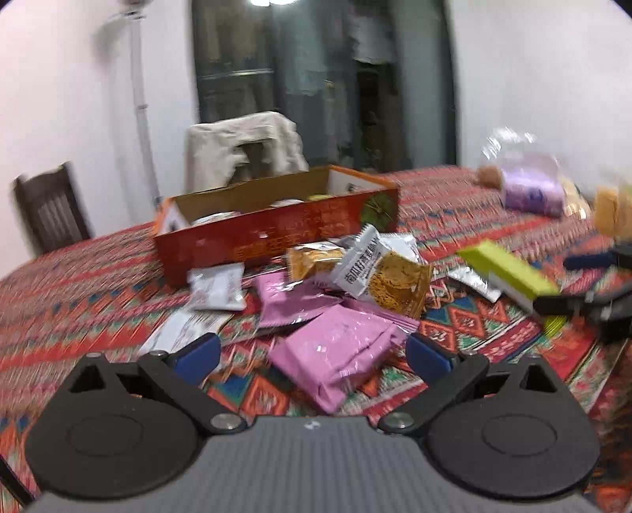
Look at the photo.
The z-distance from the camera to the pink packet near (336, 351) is 19.0 cm.
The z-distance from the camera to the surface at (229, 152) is 118.0 cm.
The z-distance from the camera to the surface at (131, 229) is 57.2 cm.
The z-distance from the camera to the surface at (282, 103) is 187.5 cm.
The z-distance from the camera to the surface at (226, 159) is 118.2 cm.
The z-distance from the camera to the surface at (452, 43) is 197.3 cm.
